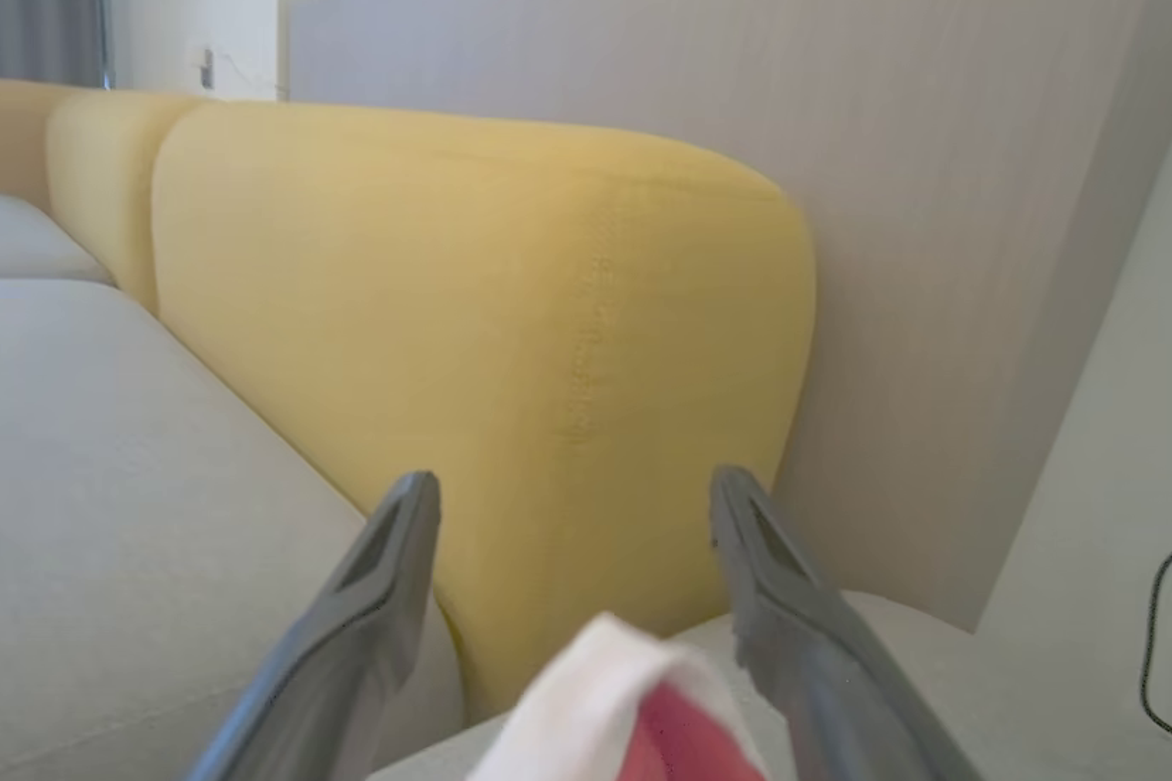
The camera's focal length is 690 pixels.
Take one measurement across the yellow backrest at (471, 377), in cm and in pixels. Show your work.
Real size ≈ 41.2 cm
Edge pixels: (451, 620), (494, 121)
Size in the image = sqrt((494 - 451)^2 + (620 - 121)^2) = 501 px
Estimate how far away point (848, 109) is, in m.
0.595
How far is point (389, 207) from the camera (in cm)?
59.5
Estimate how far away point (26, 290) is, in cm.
103.6
